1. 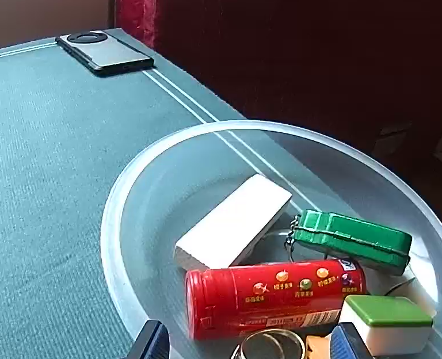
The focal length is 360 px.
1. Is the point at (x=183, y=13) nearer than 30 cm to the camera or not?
Nope
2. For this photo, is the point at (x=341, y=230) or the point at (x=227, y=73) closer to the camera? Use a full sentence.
Looking at the point at (x=341, y=230) and the point at (x=227, y=73), the camera sits closer to the point at (x=341, y=230).
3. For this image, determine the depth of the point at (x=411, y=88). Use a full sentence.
The point at (x=411, y=88) sits 103.8 cm from the camera.
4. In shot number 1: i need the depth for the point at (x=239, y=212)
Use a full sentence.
The z-distance from the camera to the point at (x=239, y=212) is 21.3 cm.
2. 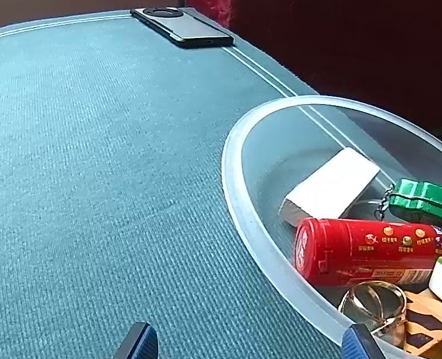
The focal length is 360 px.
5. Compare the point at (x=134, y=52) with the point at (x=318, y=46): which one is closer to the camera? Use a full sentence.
From the camera's viewpoint, the closer of the point at (x=134, y=52) and the point at (x=318, y=46) is the point at (x=134, y=52).
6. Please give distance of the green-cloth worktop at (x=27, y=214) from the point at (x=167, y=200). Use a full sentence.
The distance from the green-cloth worktop at (x=27, y=214) to the point at (x=167, y=200) is 8.2 cm.
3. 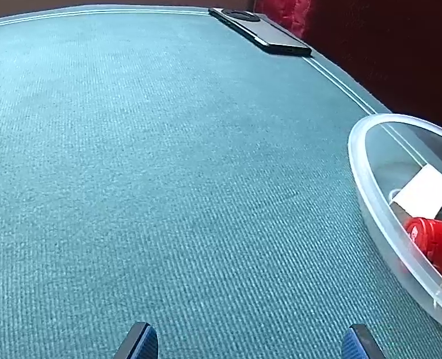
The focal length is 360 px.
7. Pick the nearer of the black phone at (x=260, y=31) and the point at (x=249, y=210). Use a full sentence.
Looking at the black phone at (x=260, y=31) and the point at (x=249, y=210), the camera sits closer to the point at (x=249, y=210).
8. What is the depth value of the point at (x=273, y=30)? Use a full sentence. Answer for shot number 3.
The depth of the point at (x=273, y=30) is 47.1 cm.
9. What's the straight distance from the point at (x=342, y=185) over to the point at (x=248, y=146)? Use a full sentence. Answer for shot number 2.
A straight line from the point at (x=342, y=185) to the point at (x=248, y=146) would be 6.4 cm long.
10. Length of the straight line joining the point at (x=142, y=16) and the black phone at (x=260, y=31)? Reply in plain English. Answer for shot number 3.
Straight-line distance, the point at (x=142, y=16) to the black phone at (x=260, y=31): 15.7 cm.
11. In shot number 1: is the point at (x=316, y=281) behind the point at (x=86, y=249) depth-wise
Nope
